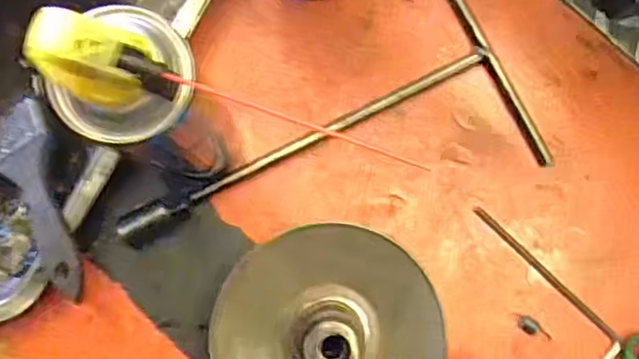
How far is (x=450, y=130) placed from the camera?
18.76 inches

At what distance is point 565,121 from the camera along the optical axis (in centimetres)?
47.4

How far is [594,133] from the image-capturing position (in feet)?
1.56

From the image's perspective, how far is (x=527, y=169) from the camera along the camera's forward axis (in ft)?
1.55

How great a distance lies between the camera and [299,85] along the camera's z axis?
19.01 inches

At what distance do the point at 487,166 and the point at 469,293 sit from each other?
9.6 centimetres

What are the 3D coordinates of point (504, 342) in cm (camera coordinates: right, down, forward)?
(13.7, 12.1, 46.4)

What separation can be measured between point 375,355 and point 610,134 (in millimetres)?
243

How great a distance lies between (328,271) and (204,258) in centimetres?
9.3

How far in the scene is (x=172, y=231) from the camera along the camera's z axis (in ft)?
1.52

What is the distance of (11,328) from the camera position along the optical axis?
0.47m

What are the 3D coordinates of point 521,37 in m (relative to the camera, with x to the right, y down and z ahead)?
(0.156, -0.110, 0.483)

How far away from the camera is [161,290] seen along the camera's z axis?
0.47 metres

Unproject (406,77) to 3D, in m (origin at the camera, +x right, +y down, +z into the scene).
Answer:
(0.067, -0.078, 0.486)

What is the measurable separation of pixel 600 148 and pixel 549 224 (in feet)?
0.23

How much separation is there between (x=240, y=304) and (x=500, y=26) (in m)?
0.28

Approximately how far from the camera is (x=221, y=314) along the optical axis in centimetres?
43.4

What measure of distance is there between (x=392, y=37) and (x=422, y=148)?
9.0 cm
